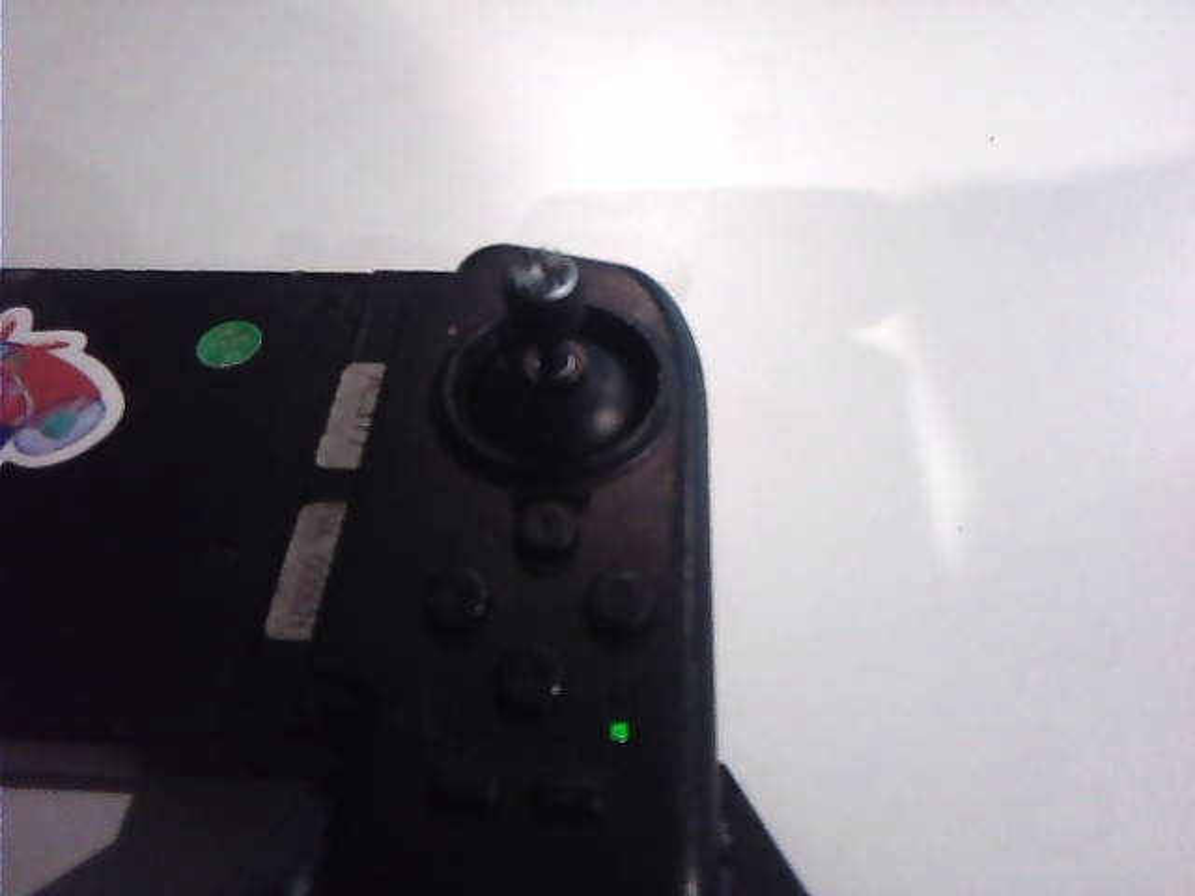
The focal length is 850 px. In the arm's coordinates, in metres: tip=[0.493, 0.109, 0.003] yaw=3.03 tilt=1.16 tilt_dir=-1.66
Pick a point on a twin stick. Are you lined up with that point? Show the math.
Twin stick: at (544, 286)
Spot straight below the gripper: (529, 775)
Gap right in the image ~ 0.002 m
Gap up in the image ~ 0.045 m
Image right, in the arm's axes = (cos(yaw), sin(yaw)) = (cos(3.03), sin(3.03)) = (-0.994, 0.111)
Image up, in the arm's axes = (-sin(yaw), cos(yaw)) = (-0.111, -0.994)
Move = gap right * image right + gap up * image up = 0.002 * (-0.994, 0.111) + 0.045 * (-0.111, -0.994) = (-0.007, -0.045) m
Target = tip + move = (0.493, 0.109) + (-0.007, -0.045) = (0.486, 0.064) m
Distance to move = sqrt((-0.007)**2 + (-0.045)**2) = 0.046 m
Lined up (within 0.02 m)? 0.046 >= 0.02, so no
